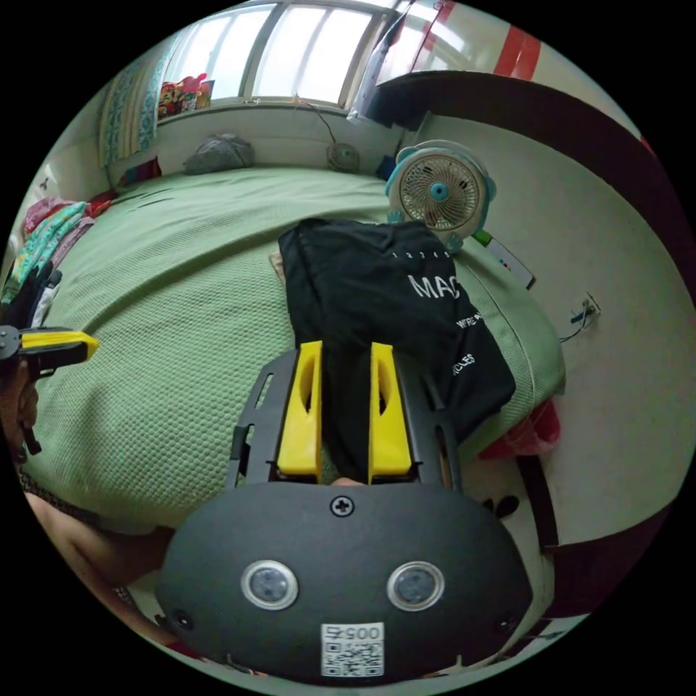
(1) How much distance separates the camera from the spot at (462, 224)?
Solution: About 42.3cm from the camera.
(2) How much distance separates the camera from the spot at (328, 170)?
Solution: About 91.6cm from the camera.
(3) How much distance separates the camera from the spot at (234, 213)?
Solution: About 37.5cm from the camera.
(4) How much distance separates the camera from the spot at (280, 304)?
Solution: About 25.4cm from the camera.
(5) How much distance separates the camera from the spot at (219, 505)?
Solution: About 4.1cm from the camera.
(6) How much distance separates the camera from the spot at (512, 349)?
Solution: About 33.4cm from the camera.
